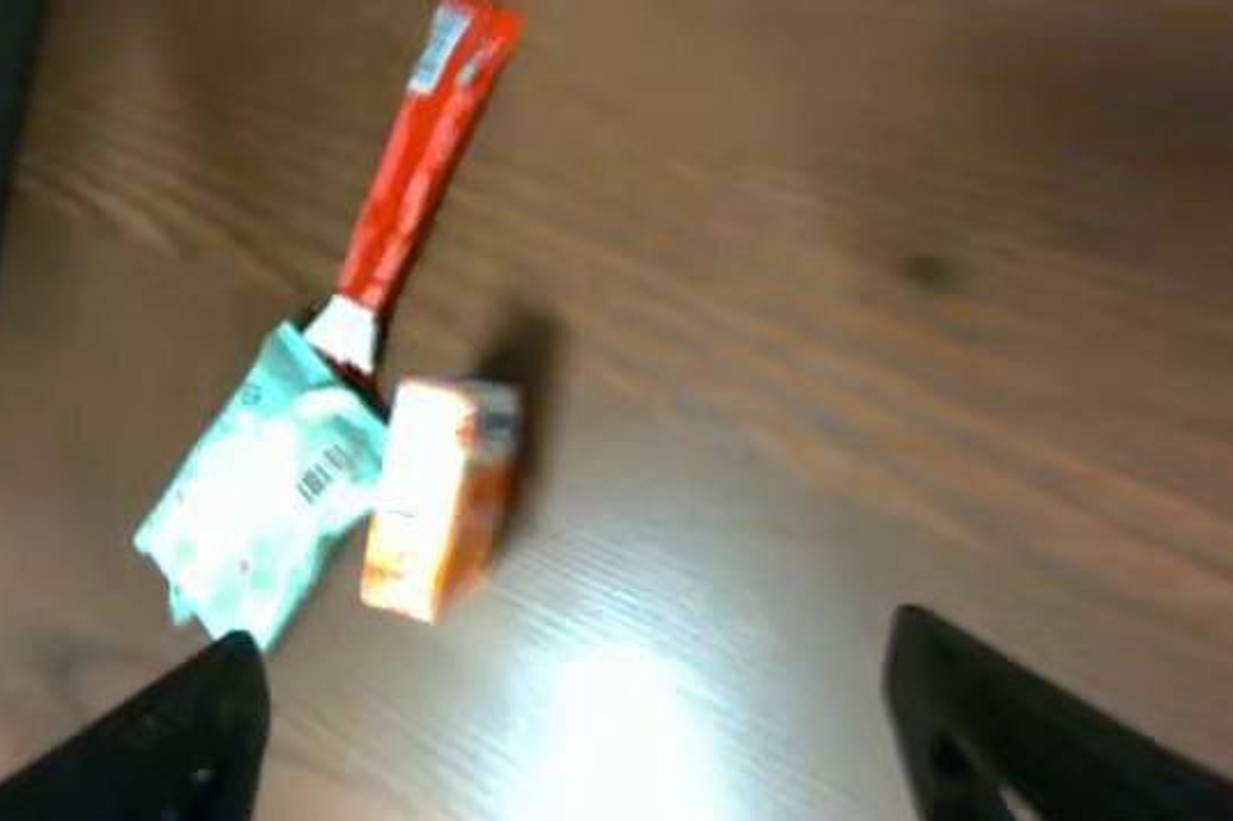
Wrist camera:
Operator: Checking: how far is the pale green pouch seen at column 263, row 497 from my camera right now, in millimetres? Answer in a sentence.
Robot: The pale green pouch seen at column 263, row 497 is at a depth of 291 millimetres.
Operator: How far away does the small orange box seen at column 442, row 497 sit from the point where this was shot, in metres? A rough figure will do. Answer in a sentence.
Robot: The camera is separated from the small orange box seen at column 442, row 497 by 0.23 metres.
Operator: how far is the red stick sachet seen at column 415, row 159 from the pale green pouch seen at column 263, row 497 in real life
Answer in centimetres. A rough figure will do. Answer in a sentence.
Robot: A straight line from the pale green pouch seen at column 263, row 497 to the red stick sachet seen at column 415, row 159 would be 14 centimetres long.
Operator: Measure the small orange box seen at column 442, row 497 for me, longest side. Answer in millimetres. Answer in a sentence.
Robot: Measured along its longest side, the small orange box seen at column 442, row 497 is about 79 millimetres.
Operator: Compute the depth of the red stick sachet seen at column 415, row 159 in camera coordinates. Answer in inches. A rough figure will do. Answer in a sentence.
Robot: The estimated depth of the red stick sachet seen at column 415, row 159 from the camera is 11 inches.
